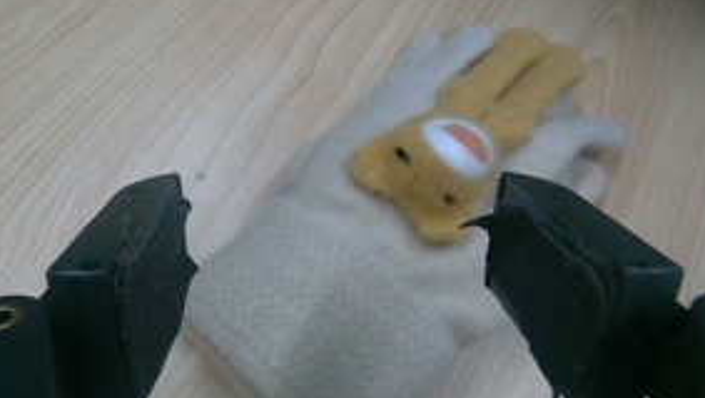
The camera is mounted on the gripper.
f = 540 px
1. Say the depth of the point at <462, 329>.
0.159 metres.
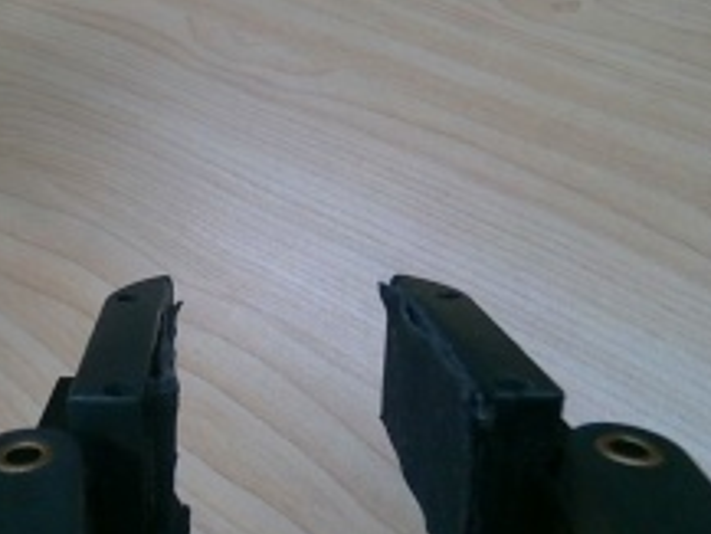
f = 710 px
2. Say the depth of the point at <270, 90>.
0.267 metres.
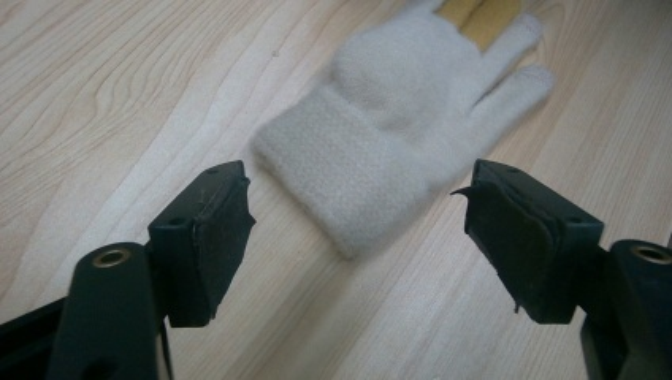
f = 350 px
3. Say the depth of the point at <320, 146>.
0.164 metres.
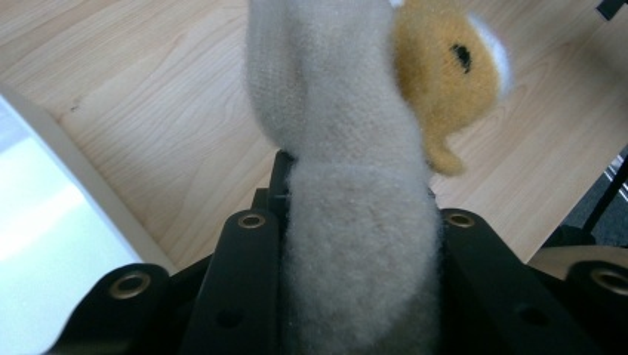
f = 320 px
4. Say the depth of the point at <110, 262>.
0.235 metres.
